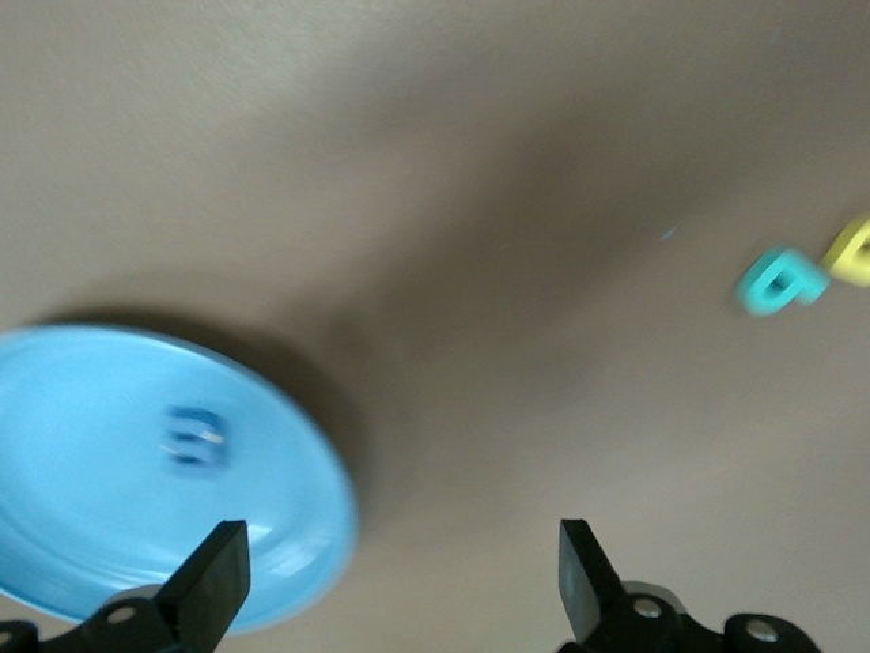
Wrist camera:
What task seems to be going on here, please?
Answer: Putting toy letters on a plate
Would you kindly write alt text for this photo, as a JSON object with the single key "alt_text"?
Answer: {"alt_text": "A blurry view past two black gripper fingers of a blue plate with a blue letter on it, and a teal and a yellow letter off to the right on a beige surface."}
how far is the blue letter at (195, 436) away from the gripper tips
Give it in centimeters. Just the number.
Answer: 13.3
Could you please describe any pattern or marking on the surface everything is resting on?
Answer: The surface is a mostly plain greyish beige with soft shadows and a small bluish fleck.
